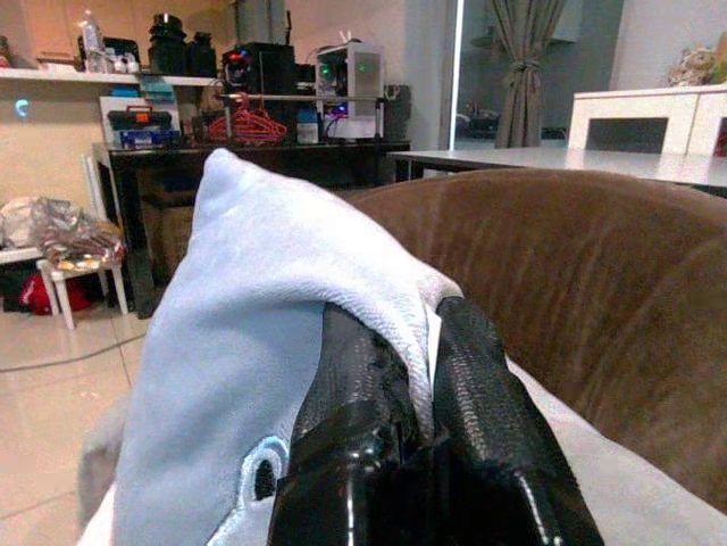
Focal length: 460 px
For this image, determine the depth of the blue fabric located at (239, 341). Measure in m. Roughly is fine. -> 0.10 meters
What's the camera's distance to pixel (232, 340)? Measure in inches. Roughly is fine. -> 4 inches
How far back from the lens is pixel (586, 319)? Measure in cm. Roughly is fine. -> 60 centimeters
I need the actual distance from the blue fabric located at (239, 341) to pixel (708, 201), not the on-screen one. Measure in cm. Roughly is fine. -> 67 centimeters
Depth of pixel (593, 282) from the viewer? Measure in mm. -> 611 millimeters
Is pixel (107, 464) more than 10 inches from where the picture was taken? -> yes
